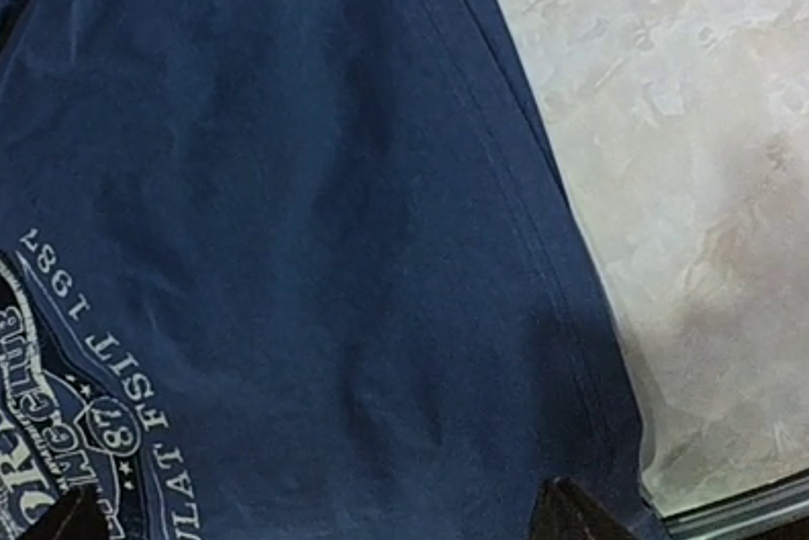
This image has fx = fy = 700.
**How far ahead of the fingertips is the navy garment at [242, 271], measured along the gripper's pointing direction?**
214 millimeters

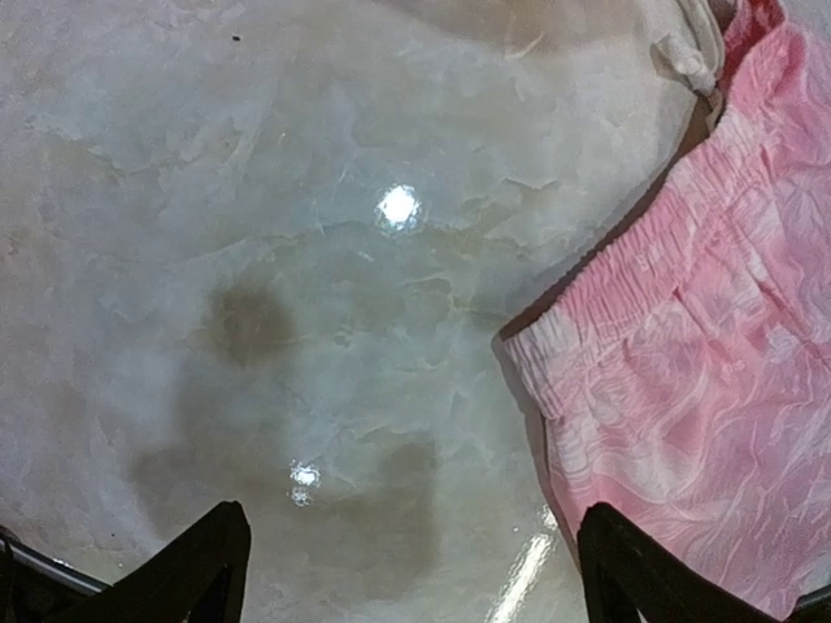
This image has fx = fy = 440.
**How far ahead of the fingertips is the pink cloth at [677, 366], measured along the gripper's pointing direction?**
99 millimeters

